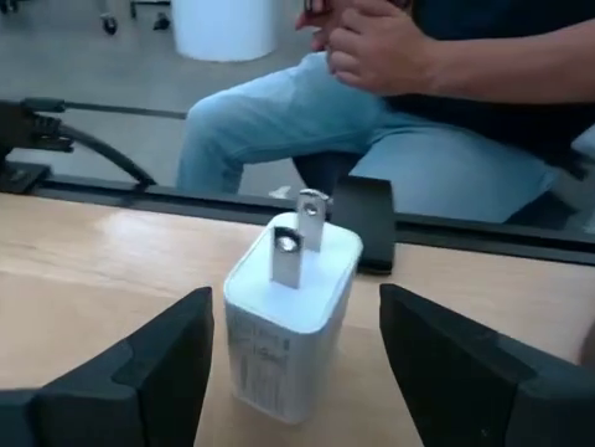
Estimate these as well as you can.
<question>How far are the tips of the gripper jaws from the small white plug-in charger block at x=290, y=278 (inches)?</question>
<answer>~1.0in</answer>
